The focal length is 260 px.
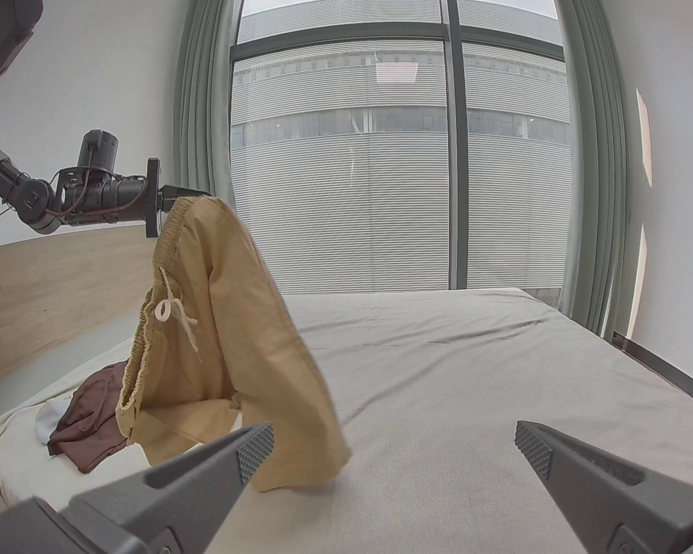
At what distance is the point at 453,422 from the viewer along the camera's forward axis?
0.439 metres

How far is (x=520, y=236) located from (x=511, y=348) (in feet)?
3.054

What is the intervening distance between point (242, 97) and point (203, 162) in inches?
21.13

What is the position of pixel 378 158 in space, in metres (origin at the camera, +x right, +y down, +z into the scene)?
(0.172, -0.710, 1.489)

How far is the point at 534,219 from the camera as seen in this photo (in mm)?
1283

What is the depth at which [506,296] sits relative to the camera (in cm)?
120.0

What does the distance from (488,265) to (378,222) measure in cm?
70.2

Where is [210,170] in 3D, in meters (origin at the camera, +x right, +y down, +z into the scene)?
(-0.804, -0.615, 1.427)

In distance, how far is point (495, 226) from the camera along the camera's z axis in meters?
1.337

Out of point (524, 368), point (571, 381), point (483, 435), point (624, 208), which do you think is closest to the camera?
point (483, 435)

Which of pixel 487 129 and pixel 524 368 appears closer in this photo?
pixel 524 368

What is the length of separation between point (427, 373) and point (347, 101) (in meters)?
1.571

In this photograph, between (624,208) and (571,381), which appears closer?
(571,381)

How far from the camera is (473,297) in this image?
1228 millimetres

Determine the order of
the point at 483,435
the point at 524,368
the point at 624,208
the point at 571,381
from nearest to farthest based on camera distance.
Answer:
the point at 483,435 → the point at 571,381 → the point at 524,368 → the point at 624,208

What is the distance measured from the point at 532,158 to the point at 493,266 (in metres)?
0.709

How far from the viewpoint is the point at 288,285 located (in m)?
1.687

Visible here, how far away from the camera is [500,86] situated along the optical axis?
3.932 feet

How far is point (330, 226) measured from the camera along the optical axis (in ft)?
5.234

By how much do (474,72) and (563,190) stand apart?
900 millimetres

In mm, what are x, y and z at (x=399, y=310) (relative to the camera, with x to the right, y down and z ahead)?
(234, 150, 1131)

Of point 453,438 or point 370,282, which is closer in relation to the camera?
point 453,438

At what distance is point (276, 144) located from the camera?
1553 millimetres
